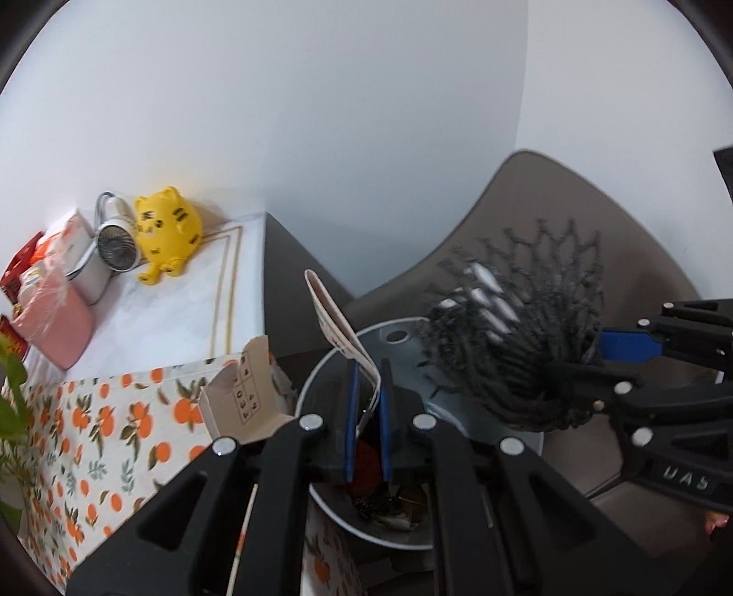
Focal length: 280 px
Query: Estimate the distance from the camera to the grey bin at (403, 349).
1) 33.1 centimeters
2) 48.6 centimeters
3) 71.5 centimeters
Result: 1
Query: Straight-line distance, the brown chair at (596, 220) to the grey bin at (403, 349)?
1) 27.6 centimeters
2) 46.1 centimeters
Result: 1
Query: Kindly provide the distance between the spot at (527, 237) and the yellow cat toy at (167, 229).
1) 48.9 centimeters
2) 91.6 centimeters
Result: 1
